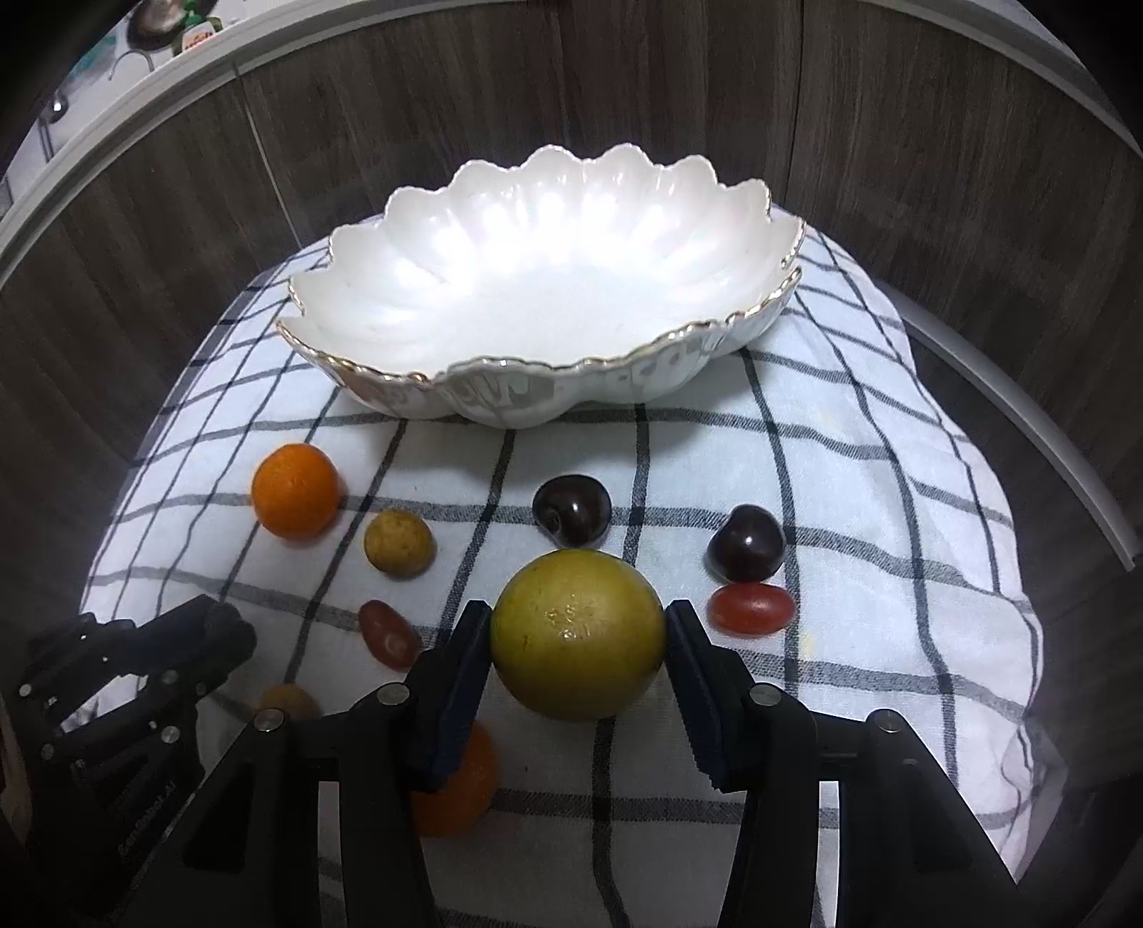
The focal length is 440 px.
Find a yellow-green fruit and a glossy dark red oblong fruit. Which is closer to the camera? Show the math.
Yellow-green fruit: at (577, 623), depth ~ 9.4 cm
Glossy dark red oblong fruit: at (740, 607), depth ~ 13.3 cm
Depths: 9.4 < 13.3
Answer: yellow-green fruit
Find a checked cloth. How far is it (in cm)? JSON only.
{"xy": [819, 423], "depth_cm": 18.2}
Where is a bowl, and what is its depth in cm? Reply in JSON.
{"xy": [501, 298], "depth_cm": 25.4}
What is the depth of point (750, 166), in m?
0.369
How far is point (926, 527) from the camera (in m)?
0.137
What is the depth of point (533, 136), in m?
0.507
